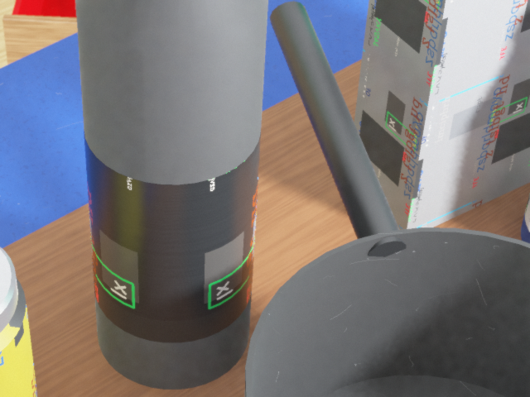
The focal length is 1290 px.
farther from viewpoint pixel 226,93 vs pixel 402,64	Pixel 402,64.
lens-to-pixel 310,265 distance	63.2 cm.
closest between pixel 267,294 and pixel 163,269	Pixel 163,269.
depth reading for pixel 451,97	74.5 cm.
